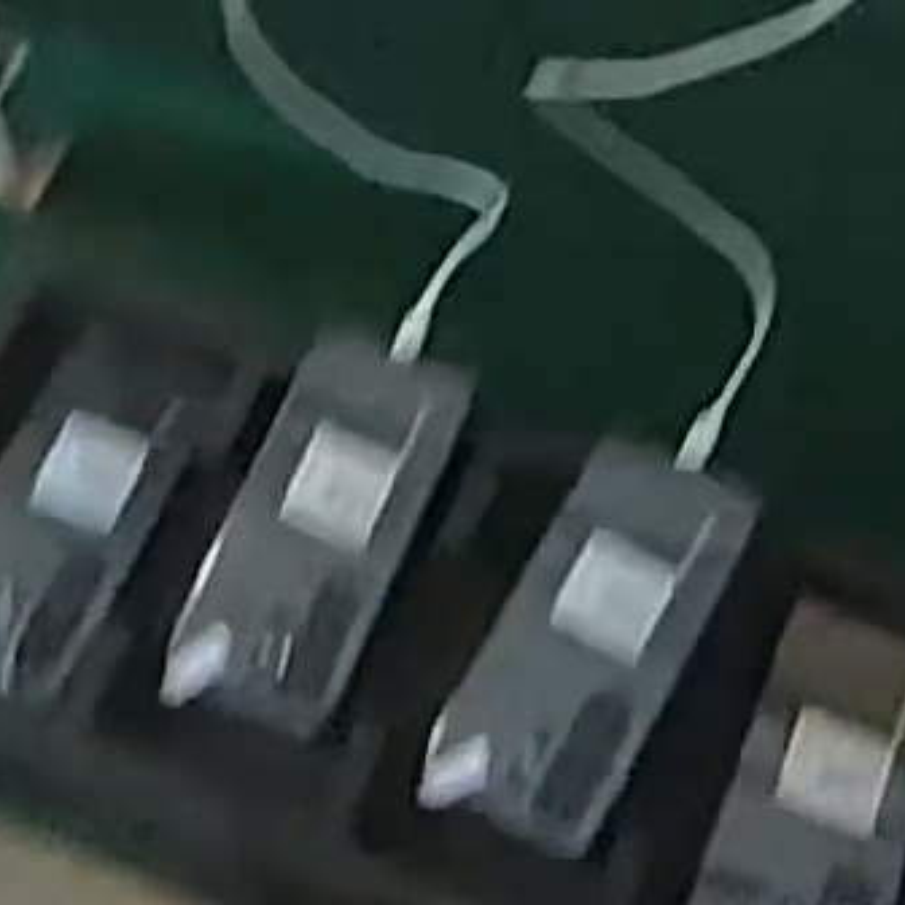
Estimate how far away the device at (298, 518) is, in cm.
67.7
